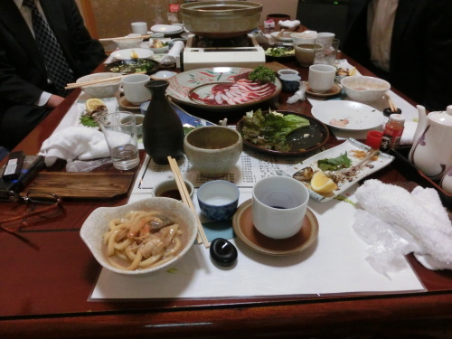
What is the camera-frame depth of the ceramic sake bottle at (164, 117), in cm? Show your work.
Opposite edges: (163, 80), (163, 164)
Actual size parallel to the image plane: about 17.2 cm
Size in pixels = 164 - 80 = 84 px
Focal length: about 310 px
Distance from the camera = focal length * actual size / size in pixels = 310 * 17.2 / 84 = 63.5 cm
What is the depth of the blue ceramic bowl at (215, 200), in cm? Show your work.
Opposite edges: (196, 197), (239, 197)
Actual size parallel to the image plane: about 6.7 cm
Size in pixels = 239 - 196 = 43 px
Distance from the camera = focal length * actual size / size in pixels = 310 * 6.7 / 43 = 48.3 cm
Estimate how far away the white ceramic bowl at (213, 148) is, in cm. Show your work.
Opposite edges: (183, 148), (242, 148)
Actual size parallel to the image plane: about 11.8 cm
Size in pixels = 242 - 183 = 59 px
Distance from the camera = focal length * actual size / size in pixels = 310 * 11.8 / 59 = 62.0 cm
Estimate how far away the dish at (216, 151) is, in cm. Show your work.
Opposite edges: (183, 147), (242, 147)
Actual size parallel to the image plane: about 11.8 cm
Size in pixels = 242 - 183 = 59 px
Distance from the camera = focal length * actual size / size in pixels = 310 * 11.8 / 59 = 62.0 cm
